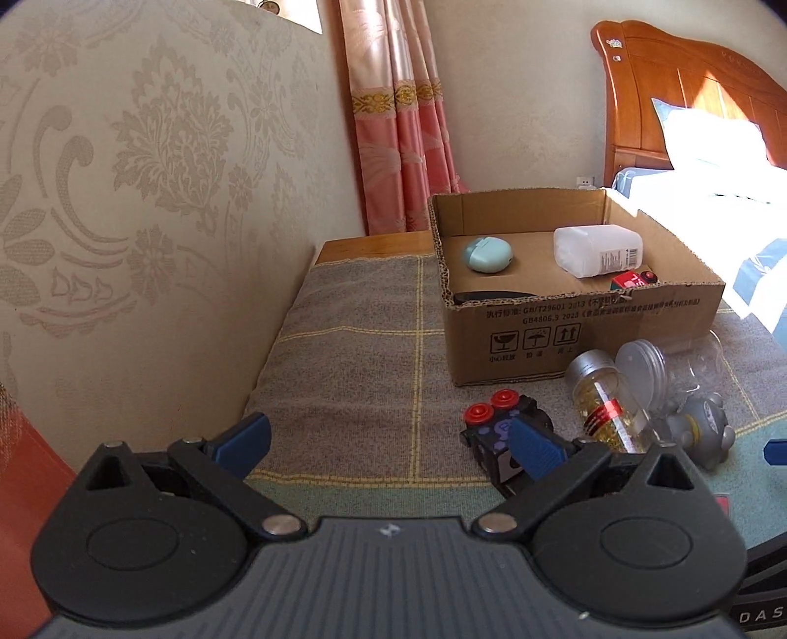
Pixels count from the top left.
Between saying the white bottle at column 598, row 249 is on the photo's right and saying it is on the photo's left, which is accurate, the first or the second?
the first
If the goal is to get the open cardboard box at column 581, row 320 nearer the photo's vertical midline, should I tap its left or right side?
right
